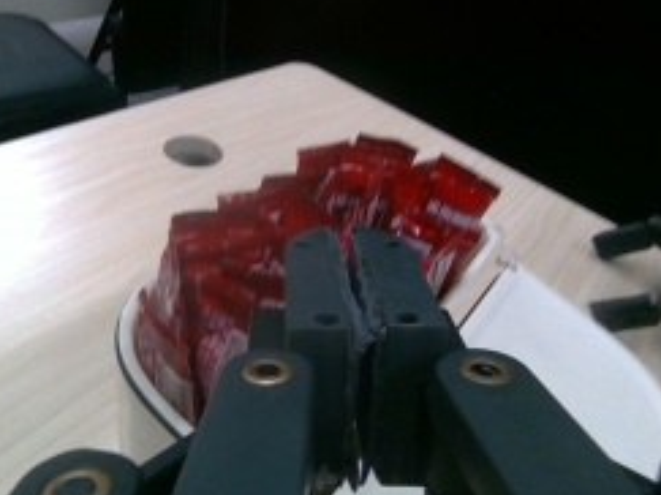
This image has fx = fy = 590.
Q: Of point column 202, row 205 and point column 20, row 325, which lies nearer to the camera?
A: point column 20, row 325
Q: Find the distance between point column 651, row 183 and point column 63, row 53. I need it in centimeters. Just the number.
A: 112.2
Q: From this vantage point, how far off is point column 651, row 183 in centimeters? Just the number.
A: 113.4
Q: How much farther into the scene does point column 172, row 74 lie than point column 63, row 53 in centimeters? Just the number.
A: 59.4
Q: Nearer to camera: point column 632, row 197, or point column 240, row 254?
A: point column 240, row 254
